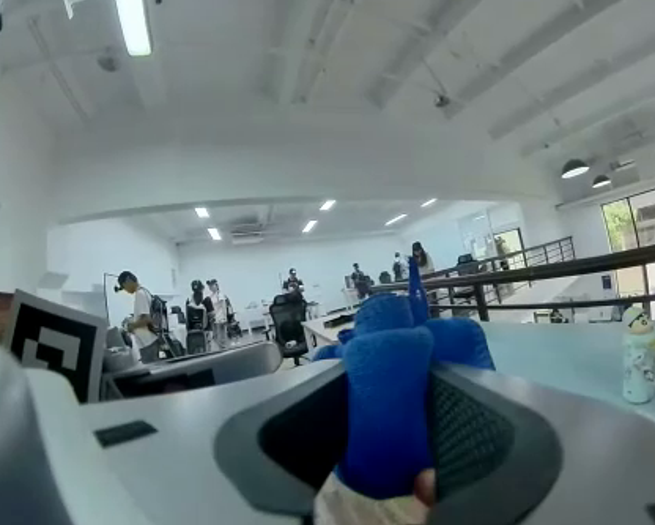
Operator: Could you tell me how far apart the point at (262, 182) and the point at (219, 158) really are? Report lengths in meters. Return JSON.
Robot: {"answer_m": 0.57}
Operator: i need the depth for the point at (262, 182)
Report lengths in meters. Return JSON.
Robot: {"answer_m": 2.60}
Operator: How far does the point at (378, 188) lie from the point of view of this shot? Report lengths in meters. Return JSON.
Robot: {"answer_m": 3.02}
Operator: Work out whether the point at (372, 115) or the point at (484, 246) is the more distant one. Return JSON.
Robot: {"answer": "point at (484, 246)"}
